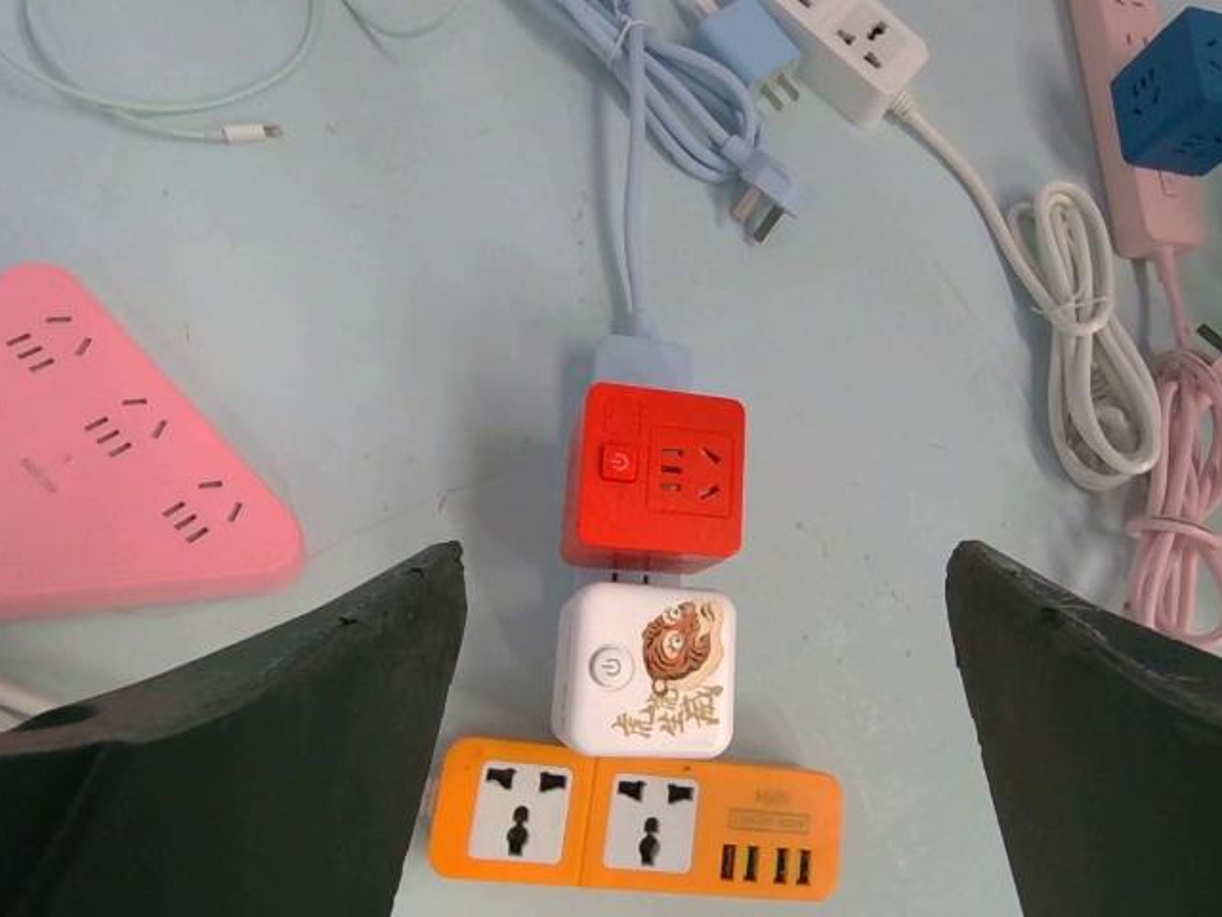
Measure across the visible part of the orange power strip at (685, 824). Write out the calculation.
Actual size ≈ 15.8 cm
Endpoints: (437, 805), (840, 837)
Size in pixels = √((840 − 437)² + (837 − 805)²) = 404 px
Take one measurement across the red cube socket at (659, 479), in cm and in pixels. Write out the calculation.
Actual size ≈ 6.1 cm
Endpoints: (570, 472), (741, 487)
Size in pixels = √((741 − 570)² + (487 − 472)²) = 172 px
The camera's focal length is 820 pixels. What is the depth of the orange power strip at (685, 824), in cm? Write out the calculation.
Depth = focal length × actual size ÷ size in pixels = 820 × 15.8 ÷ 404 = 32.1 cm
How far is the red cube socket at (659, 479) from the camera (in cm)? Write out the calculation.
Depth = focal length × actual size ÷ size in pixels = 820 × 6.1 ÷ 172 = 29.1 cm
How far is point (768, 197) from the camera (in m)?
0.407
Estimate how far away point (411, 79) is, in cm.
39.9
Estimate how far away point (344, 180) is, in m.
0.378
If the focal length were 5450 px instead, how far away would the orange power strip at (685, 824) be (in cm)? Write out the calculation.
Depth = focal length × actual size ÷ size in pixels = 5450 × 15.8 ÷ 404 = 213.1 cm
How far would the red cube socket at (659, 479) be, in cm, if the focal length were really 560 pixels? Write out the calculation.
Depth = focal length × actual size ÷ size in pixels = 560 × 6.1 ÷ 172 = 19.9 cm
